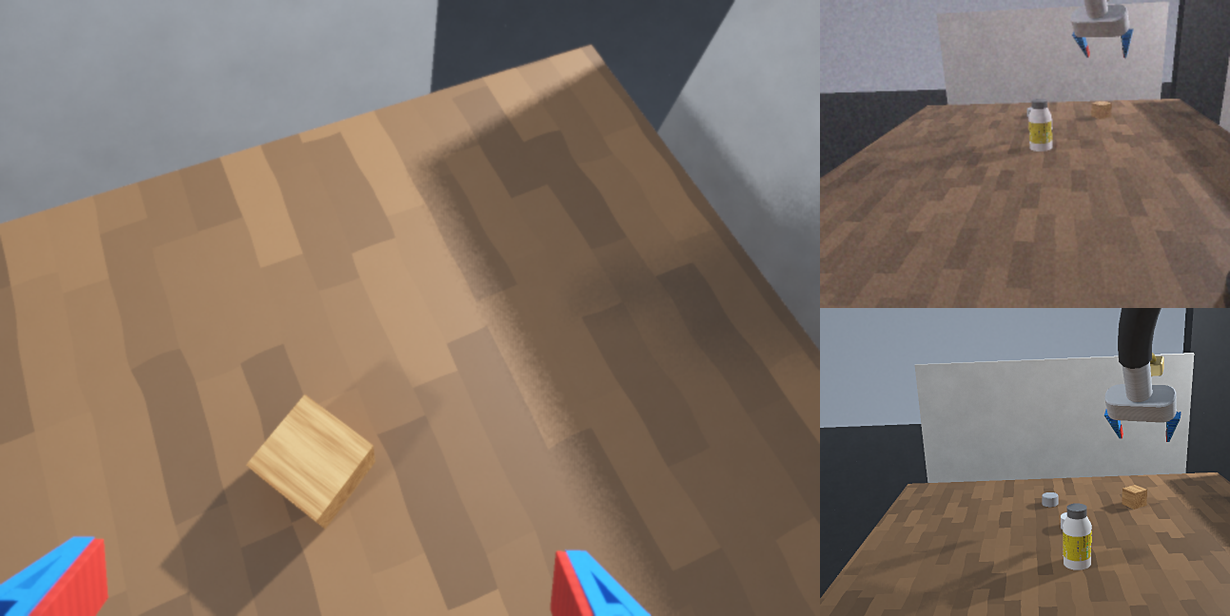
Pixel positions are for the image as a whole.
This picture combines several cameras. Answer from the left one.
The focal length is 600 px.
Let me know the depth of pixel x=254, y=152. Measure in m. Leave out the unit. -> 0.333
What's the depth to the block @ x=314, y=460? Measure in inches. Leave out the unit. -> 9.0
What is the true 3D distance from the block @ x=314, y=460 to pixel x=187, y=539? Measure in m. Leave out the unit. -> 0.070
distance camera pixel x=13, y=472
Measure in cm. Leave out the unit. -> 25.8
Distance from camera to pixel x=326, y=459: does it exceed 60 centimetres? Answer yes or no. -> No
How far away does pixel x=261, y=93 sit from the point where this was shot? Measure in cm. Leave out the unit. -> 60.9
